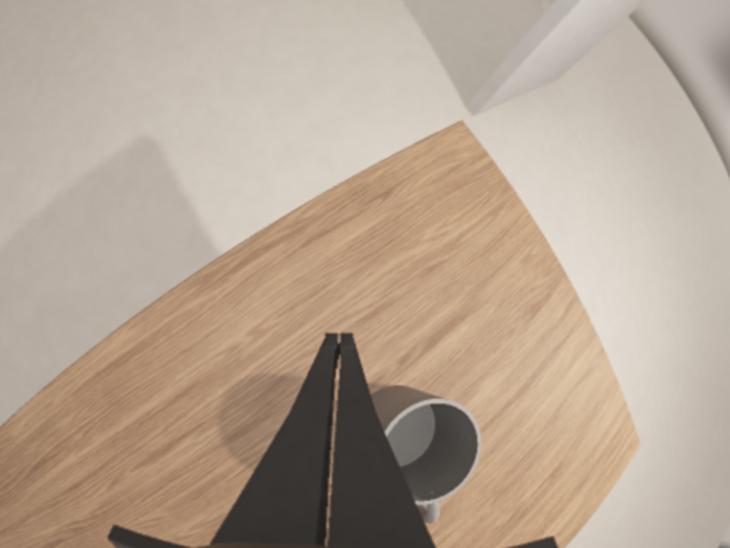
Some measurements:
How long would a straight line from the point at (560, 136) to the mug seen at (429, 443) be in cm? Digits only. 152.4
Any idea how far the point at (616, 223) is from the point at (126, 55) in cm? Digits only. 219.5
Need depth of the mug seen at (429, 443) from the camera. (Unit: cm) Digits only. 29.0
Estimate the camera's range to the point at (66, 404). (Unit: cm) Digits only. 21.6
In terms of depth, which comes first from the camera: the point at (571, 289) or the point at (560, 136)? point at (571, 289)
